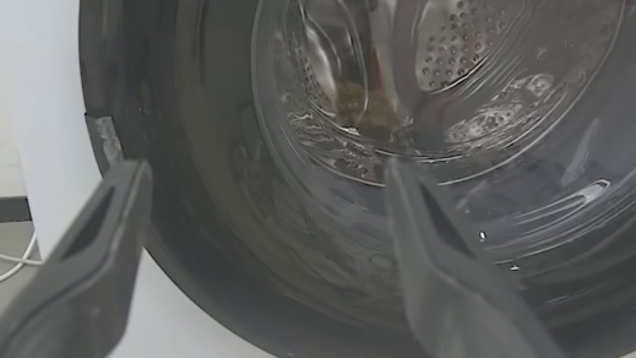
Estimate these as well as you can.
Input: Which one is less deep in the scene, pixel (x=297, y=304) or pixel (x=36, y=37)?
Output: Pixel (x=36, y=37).
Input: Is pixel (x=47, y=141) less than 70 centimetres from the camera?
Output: Yes.
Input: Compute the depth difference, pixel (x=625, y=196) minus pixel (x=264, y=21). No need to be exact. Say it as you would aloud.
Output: Nine centimetres.
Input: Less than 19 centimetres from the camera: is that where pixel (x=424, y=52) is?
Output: No.
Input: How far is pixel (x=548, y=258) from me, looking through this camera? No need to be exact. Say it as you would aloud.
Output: Forty-six centimetres.
